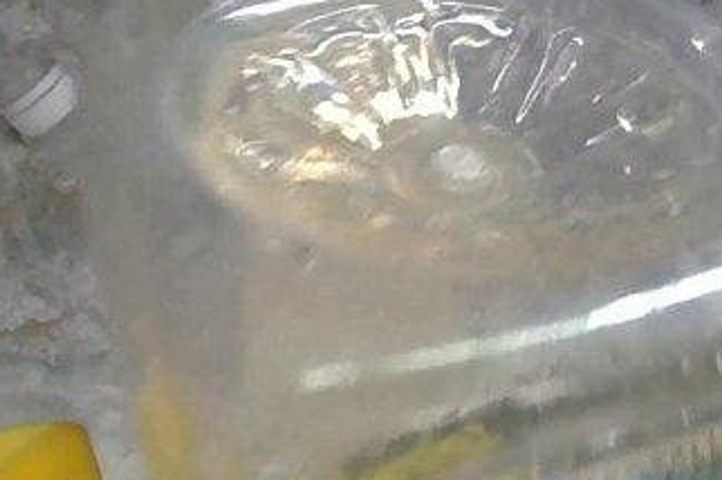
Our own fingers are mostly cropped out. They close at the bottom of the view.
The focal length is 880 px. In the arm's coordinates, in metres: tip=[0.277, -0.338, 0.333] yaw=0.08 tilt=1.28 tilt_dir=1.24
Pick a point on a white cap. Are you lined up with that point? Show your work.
White cap: at (41, 99)
Where the gripper would land if lowered vertically: left of the image
Error right in the image ~ 0.036 m
Error up in the image ~ 0.209 m
Image right, in the arm's axes = (cos(yaw), sin(yaw)) = (cos(0.08), sin(0.08)) = (0.997, 0.080)
Image up, in the arm's axes = (-sin(yaw), cos(yaw)) = (-0.080, 0.997)
Move = error right * image right + error up * image up = 0.036 * (0.997, 0.080) + 0.209 * (-0.080, 0.997) = (0.019, 0.211) m
Target = tip + move = (0.277, -0.338) + (0.019, 0.211) = (0.296, -0.127) m
Length of the move = sqrt(0.019**2 + 0.211**2) = 0.212 m
Lined up (within 0.02 m)? 0.212 >= 0.02, so no
